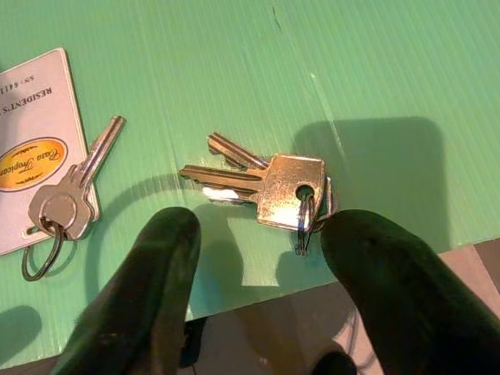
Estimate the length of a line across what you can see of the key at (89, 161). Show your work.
True size ≈ 5.4 cm
Edges: (47, 233), (117, 117)
Size in the image = sqrt((117 - 47)^2 + (233 - 117)^2) = 135 px
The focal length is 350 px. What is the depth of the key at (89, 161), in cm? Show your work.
Depth = focal length * true size / size in the image = 350 * 5.4 / 135 = 14.0 cm
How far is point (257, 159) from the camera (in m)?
0.13
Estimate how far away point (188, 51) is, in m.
0.14
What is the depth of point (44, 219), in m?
0.14
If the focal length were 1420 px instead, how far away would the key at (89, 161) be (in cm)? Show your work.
Depth = focal length * true size / size in the image = 1420 * 5.4 / 135 = 56.8 cm
